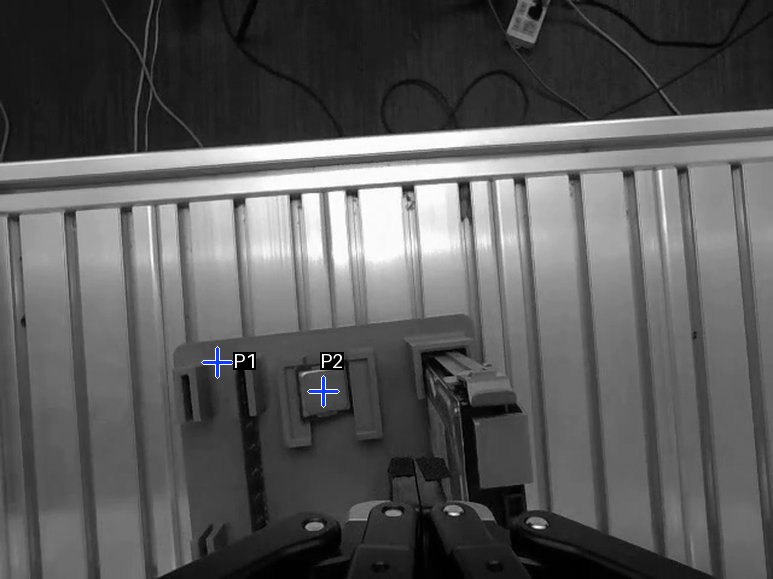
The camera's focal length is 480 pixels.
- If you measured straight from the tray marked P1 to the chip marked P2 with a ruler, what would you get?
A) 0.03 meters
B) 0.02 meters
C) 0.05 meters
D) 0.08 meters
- D) 0.08 meters
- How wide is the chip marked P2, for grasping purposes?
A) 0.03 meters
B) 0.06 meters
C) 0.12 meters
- A) 0.03 meters
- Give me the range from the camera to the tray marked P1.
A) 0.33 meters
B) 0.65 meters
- A) 0.33 meters
